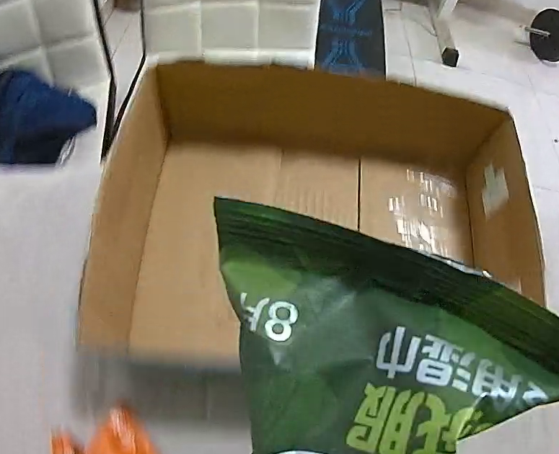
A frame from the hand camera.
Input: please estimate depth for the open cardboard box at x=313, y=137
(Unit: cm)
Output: 39
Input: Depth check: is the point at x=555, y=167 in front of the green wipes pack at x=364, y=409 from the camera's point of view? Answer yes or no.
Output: No
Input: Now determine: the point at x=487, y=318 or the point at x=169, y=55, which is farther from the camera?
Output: point at x=169, y=55
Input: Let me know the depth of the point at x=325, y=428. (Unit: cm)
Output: 7
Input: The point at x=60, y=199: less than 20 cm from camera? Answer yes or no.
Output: No
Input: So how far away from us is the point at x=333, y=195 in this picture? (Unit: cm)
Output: 37
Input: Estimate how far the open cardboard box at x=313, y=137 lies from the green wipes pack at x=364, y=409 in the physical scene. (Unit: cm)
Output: 34
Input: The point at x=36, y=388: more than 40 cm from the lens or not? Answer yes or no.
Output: No
